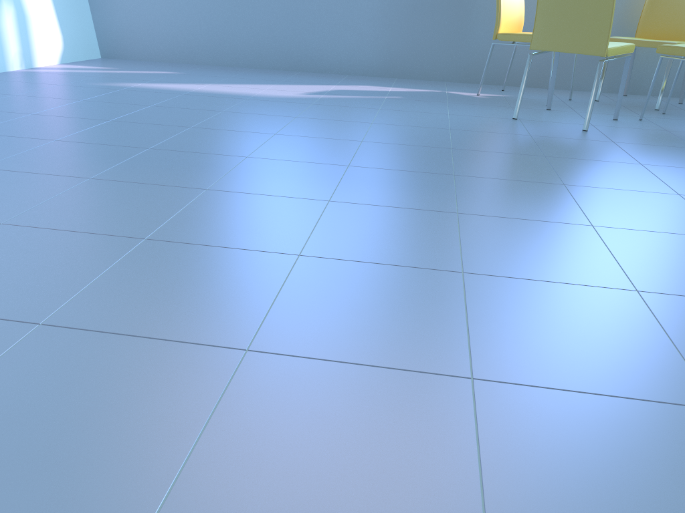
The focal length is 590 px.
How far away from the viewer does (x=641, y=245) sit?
1.45 m

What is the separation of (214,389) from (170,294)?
0.31m

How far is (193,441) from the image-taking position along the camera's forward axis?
74 centimetres

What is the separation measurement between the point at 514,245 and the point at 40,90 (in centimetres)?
271

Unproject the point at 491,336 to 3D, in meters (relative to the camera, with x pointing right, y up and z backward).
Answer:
(0.26, -0.14, -1.02)

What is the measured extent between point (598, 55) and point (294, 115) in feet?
4.62

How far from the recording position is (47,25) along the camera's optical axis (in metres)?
3.93

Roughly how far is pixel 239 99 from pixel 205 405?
256cm

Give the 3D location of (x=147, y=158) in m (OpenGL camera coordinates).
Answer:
(-0.64, 0.32, -1.96)

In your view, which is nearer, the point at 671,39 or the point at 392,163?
the point at 392,163

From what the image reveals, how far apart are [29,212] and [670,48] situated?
2969 mm

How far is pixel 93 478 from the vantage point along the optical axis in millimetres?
681

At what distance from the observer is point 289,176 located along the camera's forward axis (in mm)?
1854

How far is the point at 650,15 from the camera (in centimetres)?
373

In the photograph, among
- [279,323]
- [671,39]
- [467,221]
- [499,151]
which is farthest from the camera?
[671,39]

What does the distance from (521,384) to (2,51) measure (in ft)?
12.6

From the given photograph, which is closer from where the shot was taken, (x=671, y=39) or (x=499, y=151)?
(x=499, y=151)

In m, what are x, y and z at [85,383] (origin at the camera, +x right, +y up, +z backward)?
(-0.36, -0.18, -0.84)

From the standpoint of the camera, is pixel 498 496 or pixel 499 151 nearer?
pixel 498 496

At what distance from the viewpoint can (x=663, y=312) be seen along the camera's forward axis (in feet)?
3.71

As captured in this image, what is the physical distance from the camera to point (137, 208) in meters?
1.51

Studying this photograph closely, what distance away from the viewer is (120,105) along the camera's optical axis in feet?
9.15

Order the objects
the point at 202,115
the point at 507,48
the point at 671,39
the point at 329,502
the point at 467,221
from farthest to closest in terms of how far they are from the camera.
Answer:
1. the point at 507,48
2. the point at 671,39
3. the point at 202,115
4. the point at 467,221
5. the point at 329,502
